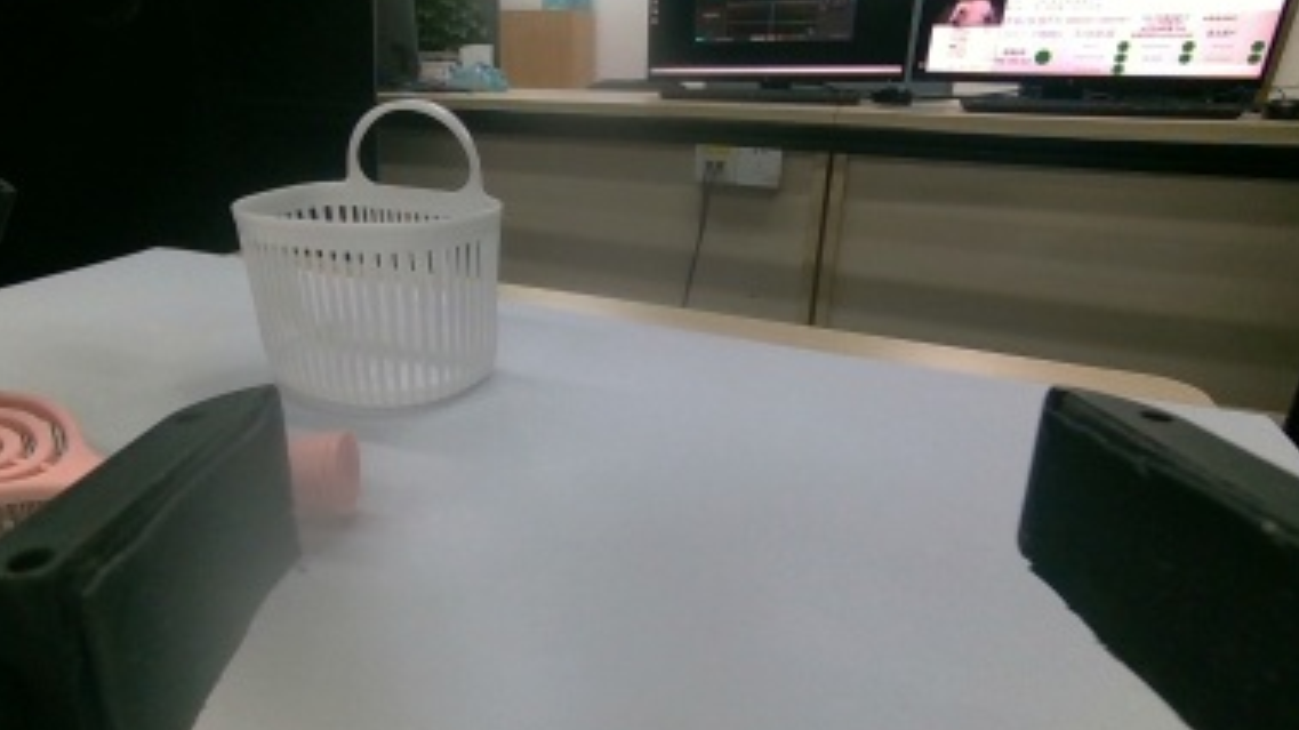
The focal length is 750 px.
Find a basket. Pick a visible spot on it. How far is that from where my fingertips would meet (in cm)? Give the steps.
Where the fingertips would meet: at (647, 415), depth ≈ 11.2 cm
Basket: at (368, 255), depth ≈ 33.2 cm
Forward = object depth - fingertip depth = 33.2 - 11.2 = 22.0 cm
Right of the fingertips ≈ -10.7 cm
Down from the fingertips ≈ -5.5 cm
Straight-line distance = sqrt(forward^2 + right^2 + down^2) = sqrt(22.0^2 + (-10.7)^2 + (-5.5)^2) = 25.1 cm
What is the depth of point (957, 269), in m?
1.427
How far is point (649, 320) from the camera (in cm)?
56.3
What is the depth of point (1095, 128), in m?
1.174
